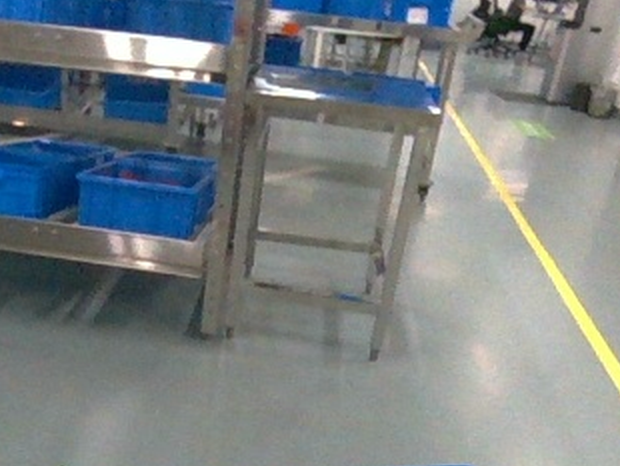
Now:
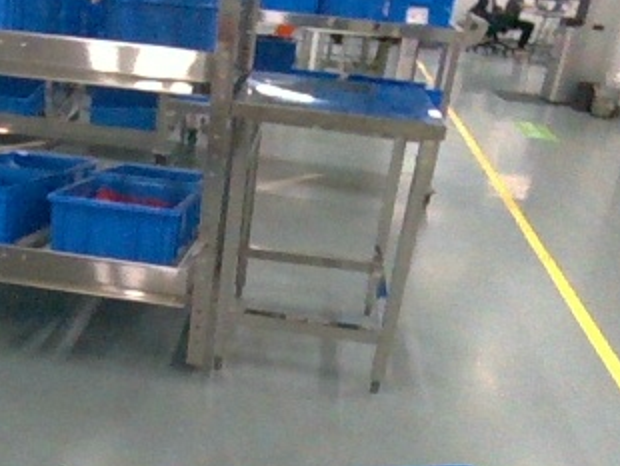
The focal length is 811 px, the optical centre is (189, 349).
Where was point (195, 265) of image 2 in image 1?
[210, 240]
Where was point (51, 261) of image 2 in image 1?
[78, 235]
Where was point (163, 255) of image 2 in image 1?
[181, 229]
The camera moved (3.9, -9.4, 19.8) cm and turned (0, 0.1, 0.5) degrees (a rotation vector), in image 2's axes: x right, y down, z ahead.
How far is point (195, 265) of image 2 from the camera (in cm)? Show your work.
Match in image 1: (210, 240)
Lens distortion: small
Corrected for the turn = (210, 240) rotated by (0, -0.1, -0.5) degrees = (208, 240)
Parallax in y = 240 - 265 = -25 px
Pixels from centre = 240 - 349 = -109 px
Depth = (focal length * move down - pixels from centre * move ahead) / parallax = (811 * (-9.4) - (-109) * 19.8) / (-25) = (-7623.4 - (-2158.2)) / (-25) = -5465.2 / (-25) = 218.6 cm
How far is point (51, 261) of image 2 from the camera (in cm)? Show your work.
Match in image 1: (78, 235)
Lens distortion: small
Corrected for the turn = (78, 235) rotated by (0, -0.1, -0.5) degrees = (76, 236)
Parallax in x = 76 - 51 = 25 px
Pixels from centre = 76 - 189 = -113 px
Depth = (focal length * move right - pixels from centre * move ahead) / parallax = (811 * 3.9 - (-113) * 19.8) / 25 = (3162.9 - (-2237.4)) / 25 = 5400.3 / 25 = 216.0 cm
